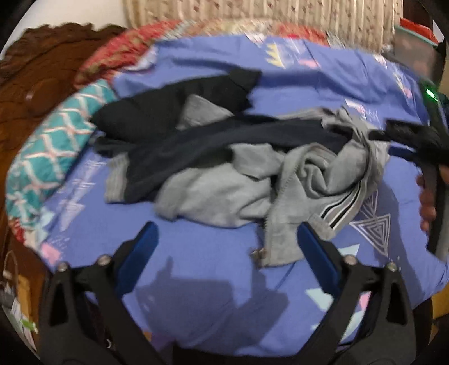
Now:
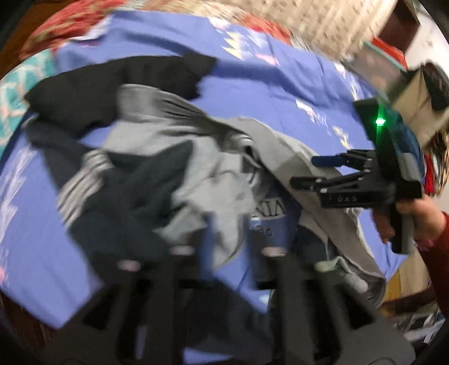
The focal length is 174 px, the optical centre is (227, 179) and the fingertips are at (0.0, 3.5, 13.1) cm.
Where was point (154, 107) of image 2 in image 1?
[217, 116]
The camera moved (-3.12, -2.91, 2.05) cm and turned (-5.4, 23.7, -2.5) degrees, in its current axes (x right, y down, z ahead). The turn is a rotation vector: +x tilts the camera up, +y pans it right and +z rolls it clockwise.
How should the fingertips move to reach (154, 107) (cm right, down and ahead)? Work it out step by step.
Match in image 1: (217, 116)
Lens distortion: too large to triangulate
Depth ≈ 25.5 cm
Right of the camera ≈ -12.1 cm
Down from the camera ≈ -12.1 cm
Offset = (right, down, depth) − fingertips = (-12.1, -12.1, 25.5) − (0.0, 3.5, 13.1) = (-12.1, -15.6, 12.4) cm
Is that point where the fingertips would close? no
